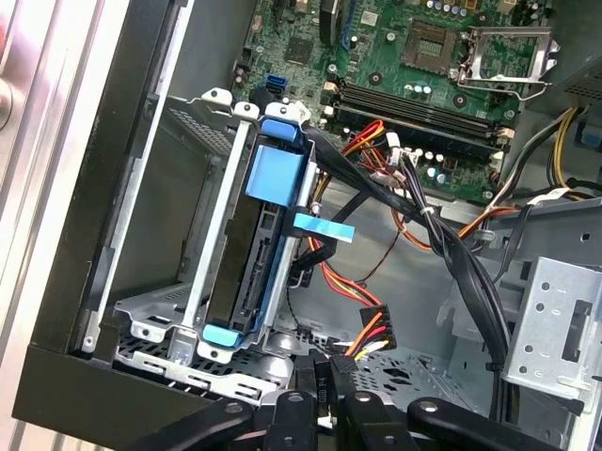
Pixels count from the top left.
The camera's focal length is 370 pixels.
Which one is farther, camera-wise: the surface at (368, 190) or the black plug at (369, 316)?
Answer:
surface at (368, 190)
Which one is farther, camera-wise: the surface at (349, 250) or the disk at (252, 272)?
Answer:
surface at (349, 250)
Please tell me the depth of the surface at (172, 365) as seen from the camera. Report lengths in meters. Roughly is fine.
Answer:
0.17
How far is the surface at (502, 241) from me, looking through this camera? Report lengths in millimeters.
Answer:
284
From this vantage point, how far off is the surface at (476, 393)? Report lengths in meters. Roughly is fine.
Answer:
0.27
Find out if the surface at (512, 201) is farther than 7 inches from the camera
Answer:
yes
